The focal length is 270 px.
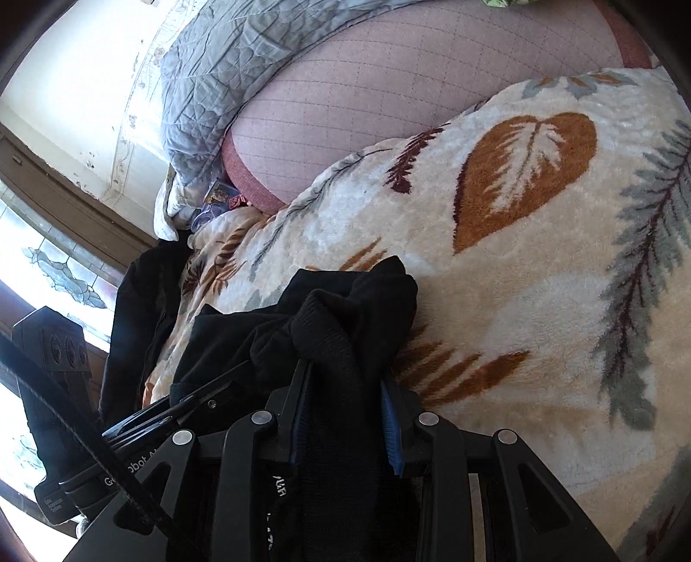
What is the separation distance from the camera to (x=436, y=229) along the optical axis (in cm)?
16.5

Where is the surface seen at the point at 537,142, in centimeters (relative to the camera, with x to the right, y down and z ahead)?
(14.8, -11.8, 13.3)

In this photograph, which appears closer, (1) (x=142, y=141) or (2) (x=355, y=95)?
(2) (x=355, y=95)

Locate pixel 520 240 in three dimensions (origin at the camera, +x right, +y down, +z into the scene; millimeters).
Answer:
(100, -32, 121)

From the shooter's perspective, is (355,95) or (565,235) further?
(355,95)

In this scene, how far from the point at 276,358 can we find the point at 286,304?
59mm

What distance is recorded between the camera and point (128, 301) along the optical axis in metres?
0.478

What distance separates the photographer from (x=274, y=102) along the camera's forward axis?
308 millimetres

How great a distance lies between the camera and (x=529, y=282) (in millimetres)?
109

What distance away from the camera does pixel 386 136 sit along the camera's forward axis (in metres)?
0.298

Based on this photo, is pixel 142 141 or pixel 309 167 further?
pixel 142 141

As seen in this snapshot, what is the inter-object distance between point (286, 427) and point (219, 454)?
0.078ft

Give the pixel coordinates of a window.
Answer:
(52,268)

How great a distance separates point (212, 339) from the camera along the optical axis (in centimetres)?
16.9

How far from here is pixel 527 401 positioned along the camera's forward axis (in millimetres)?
87

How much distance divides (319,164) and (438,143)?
0.199 metres

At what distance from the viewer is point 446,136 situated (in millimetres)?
217

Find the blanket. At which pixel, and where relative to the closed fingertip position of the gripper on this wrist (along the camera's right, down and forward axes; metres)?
[539,259], offset (0.102, -0.057, -0.020)

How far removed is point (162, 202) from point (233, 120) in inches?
12.87
